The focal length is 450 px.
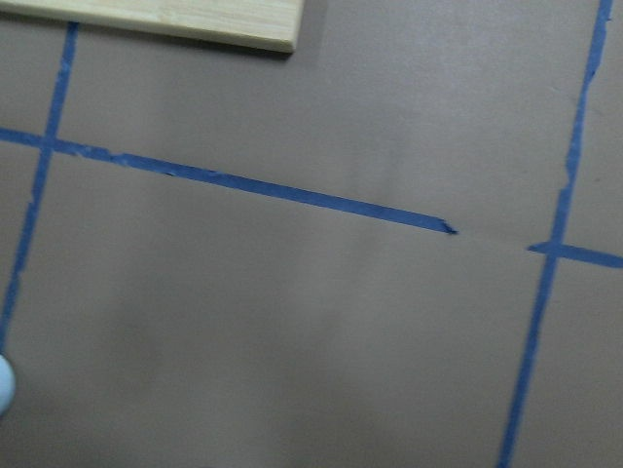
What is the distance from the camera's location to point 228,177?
0.346 meters

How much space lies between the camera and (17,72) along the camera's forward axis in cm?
35.2

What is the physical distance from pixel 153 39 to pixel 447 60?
0.747 ft

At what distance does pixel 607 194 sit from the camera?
338mm

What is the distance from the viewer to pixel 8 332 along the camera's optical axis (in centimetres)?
34.9

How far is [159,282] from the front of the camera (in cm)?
34.6

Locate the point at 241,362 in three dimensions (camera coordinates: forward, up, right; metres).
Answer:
(0.344, -0.099, -0.054)

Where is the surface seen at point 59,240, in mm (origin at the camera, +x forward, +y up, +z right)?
(349, -6, -196)

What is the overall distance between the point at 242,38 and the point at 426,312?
248 mm

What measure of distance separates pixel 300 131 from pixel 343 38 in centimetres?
7.9

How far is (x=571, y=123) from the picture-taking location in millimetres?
340

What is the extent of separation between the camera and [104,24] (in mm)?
348

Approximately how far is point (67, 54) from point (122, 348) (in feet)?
0.765

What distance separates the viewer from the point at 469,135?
0.342 metres

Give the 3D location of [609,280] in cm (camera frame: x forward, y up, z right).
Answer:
(33.7, -3.6, 22.3)

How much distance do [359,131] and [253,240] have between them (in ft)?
0.382

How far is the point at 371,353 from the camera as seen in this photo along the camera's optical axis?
13.43 inches

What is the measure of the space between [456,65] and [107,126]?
0.272 meters
